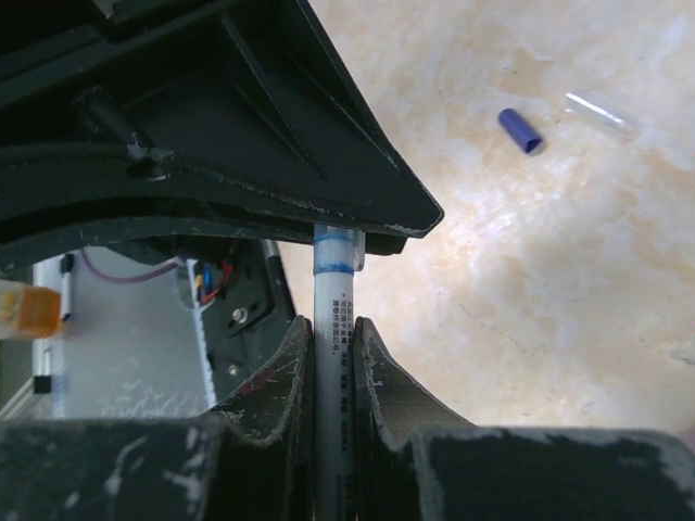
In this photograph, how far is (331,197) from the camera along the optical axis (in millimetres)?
125

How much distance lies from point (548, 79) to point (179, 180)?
259mm

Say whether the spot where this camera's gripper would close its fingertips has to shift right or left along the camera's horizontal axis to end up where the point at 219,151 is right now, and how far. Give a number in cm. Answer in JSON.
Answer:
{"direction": "left", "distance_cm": 2.9}

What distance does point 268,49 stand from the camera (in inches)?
5.19

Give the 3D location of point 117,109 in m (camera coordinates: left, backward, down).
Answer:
(0.049, -0.099, -0.032)

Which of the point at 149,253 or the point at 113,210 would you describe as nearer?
the point at 113,210

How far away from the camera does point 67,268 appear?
719 millimetres

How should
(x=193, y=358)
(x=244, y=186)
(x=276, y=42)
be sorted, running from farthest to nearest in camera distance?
(x=193, y=358)
(x=276, y=42)
(x=244, y=186)

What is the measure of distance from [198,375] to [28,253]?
376 millimetres

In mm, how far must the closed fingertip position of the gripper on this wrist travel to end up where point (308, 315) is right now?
244

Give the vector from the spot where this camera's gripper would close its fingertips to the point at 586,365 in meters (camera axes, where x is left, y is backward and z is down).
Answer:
(-0.130, -0.097, 0.034)

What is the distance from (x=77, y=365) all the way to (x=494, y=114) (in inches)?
25.18

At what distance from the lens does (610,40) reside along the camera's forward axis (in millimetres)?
265

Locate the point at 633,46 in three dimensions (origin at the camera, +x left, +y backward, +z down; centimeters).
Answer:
(-15.9, -25.7, -11.9)

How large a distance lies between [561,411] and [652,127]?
6.24 inches

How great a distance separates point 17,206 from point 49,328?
73.0 cm

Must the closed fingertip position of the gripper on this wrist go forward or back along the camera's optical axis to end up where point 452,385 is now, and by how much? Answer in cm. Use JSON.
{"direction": "forward", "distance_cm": 14.6}

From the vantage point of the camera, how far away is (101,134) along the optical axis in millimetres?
99

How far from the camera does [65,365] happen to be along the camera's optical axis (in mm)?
684

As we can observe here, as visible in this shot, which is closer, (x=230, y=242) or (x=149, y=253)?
(x=149, y=253)

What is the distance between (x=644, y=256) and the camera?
0.237 metres

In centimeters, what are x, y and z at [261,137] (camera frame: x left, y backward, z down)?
(2.2, -12.2, -3.2)

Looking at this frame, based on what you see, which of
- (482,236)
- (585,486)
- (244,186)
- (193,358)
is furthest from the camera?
(193,358)

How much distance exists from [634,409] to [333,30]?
1.252 feet

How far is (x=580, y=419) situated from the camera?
243mm

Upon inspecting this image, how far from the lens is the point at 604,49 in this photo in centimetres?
26.7

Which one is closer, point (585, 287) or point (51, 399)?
point (585, 287)
